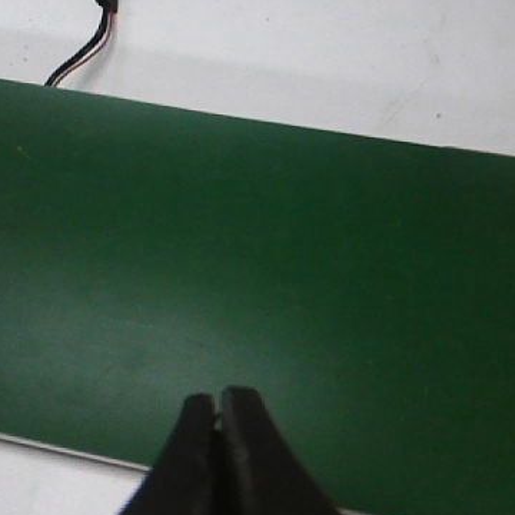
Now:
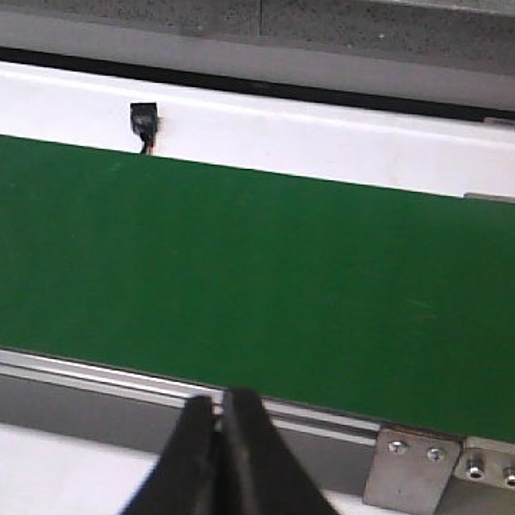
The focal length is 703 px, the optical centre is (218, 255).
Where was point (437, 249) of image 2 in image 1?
[485, 249]
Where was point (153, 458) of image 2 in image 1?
[134, 476]
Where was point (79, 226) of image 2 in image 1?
[12, 220]
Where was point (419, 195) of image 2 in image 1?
[469, 154]
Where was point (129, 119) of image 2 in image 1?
out of view
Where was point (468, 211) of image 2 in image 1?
out of view
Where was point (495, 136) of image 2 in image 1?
out of view
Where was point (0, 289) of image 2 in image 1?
out of view
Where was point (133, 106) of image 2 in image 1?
out of view
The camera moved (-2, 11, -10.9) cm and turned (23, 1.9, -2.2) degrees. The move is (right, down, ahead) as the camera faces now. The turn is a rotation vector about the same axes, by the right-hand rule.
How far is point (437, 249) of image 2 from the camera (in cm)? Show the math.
In image 1: (485, 249)
Lens distortion: small
Corrected for the turn = (485, 249) rotated by (-23, -1.9, 2.2) degrees = (474, 556)
Disparity in y = 556 - 249 = 307 px
Pixels from centre = 556 - 255 = 301 px
Depth = (focal length * move down - pixels from centre * move ahead) / disparity = (703 * 11 - 301 * (-10.9)) / 307 = (7733 - (-3280.9)) / 307 = 11013.9 / 307 = 35.9 cm
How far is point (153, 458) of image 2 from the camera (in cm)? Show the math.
In image 1: (134, 476)
Lens distortion: small
Corrected for the turn = (134, 476) rotated by (-23, -1.9, 2.2) degrees = (68, 852)
Disparity in y = 852 - 458 = 394 px
Pixels from centre = 852 - 255 = 597 px
Depth = (focal length * move down - pixels from centre * move ahead) / disparity = (703 * 11 - 597 * (-10.9)) / 394 = (7733 - (-6507.3)) / 394 = 14240.3 / 394 = 36.1 cm
